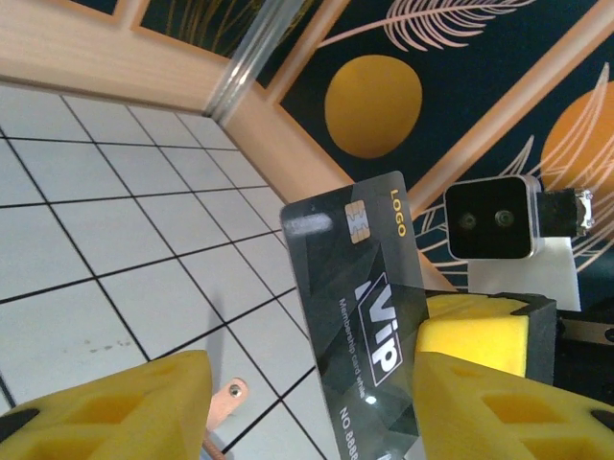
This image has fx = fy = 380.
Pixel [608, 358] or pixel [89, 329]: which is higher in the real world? Pixel [608, 358] is higher.
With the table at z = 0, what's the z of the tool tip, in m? The tips are 0.251 m up.
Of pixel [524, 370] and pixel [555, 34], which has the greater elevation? Pixel [555, 34] is higher.
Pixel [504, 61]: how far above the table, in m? Its height is 0.403 m.
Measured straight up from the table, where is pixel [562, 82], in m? Its height is 0.427 m.
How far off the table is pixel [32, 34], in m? It's 0.056 m up.
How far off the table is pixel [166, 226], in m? Its height is 0.000 m.
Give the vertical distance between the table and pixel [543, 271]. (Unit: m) It's 0.288 m up.
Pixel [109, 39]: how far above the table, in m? Its height is 0.079 m.
